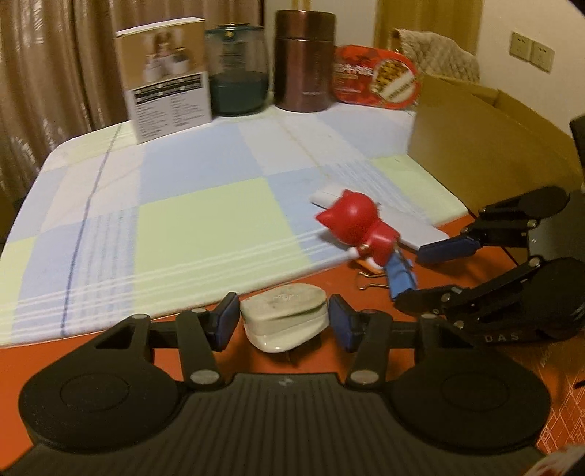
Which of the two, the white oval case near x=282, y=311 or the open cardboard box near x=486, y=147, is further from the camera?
The open cardboard box
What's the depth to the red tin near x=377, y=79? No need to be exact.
Around 48 centimeters
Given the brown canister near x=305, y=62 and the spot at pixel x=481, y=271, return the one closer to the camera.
The spot at pixel x=481, y=271
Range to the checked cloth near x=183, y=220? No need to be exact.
Around 26 centimeters
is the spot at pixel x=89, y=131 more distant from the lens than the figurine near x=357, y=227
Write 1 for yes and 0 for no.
1
